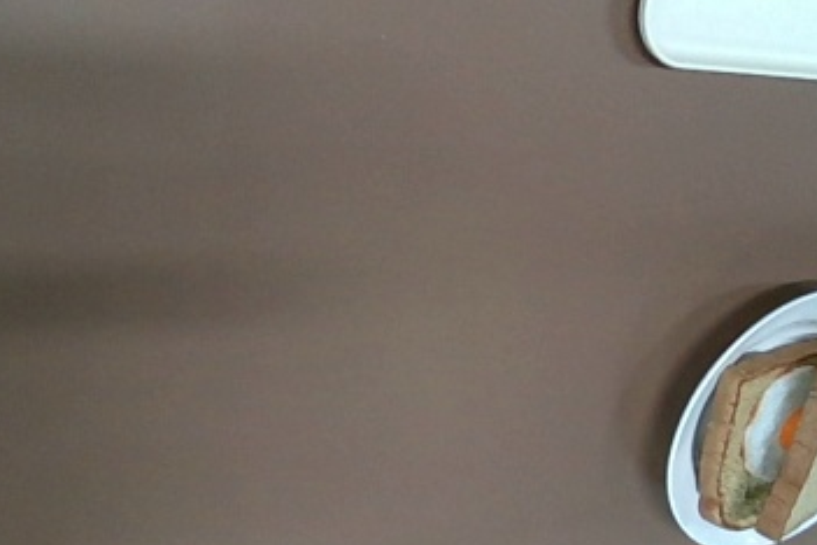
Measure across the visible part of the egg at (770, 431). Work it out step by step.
Actual span ≈ 8.2 cm
Edges: (752, 474), (797, 369)
Apparent span = √((797 − 752)² + (474 − 369)²) = 114 px
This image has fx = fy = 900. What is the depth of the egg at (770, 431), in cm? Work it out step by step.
Depth = focal length × actual span ÷ apparent span = 900 × 8.2 ÷ 114 = 64.7 cm
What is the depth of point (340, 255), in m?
0.50
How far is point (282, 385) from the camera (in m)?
0.52
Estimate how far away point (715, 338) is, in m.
0.63
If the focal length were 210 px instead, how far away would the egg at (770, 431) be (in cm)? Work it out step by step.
Depth = focal length × actual span ÷ apparent span = 210 × 8.2 ÷ 114 = 15.1 cm
